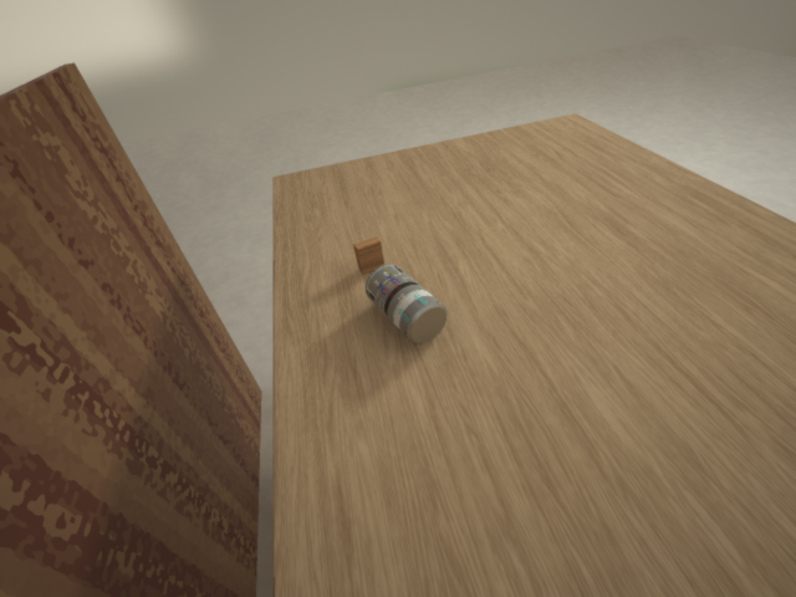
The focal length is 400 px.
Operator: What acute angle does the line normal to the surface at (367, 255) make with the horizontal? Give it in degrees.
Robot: 0°
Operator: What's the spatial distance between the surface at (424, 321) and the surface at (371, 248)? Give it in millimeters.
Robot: 197 mm
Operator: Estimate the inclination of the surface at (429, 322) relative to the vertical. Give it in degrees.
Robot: 0°
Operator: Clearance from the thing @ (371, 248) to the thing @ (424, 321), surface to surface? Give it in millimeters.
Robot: 72 mm
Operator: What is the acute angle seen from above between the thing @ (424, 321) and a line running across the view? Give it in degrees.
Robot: 57°
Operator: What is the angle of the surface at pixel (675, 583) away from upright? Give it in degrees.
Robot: 90°
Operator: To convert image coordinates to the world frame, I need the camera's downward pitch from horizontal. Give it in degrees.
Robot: 41°
